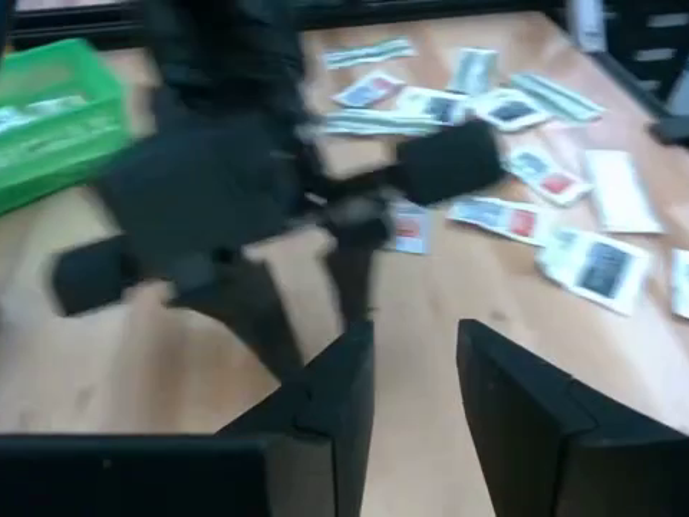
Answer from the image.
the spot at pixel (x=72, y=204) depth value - 33.8 centimetres
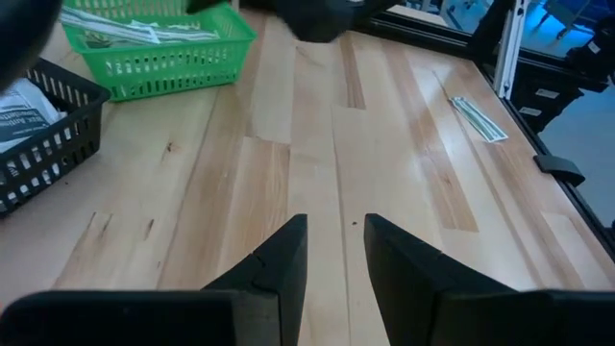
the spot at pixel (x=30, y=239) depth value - 18.9 centimetres
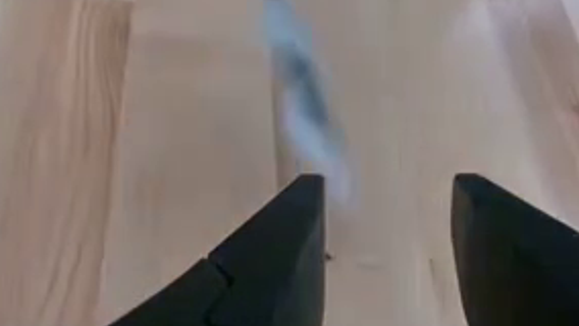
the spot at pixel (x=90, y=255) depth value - 16.2 centimetres
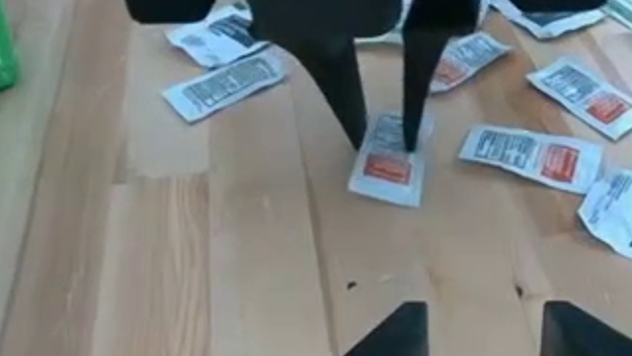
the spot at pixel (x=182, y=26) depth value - 40.4 centimetres
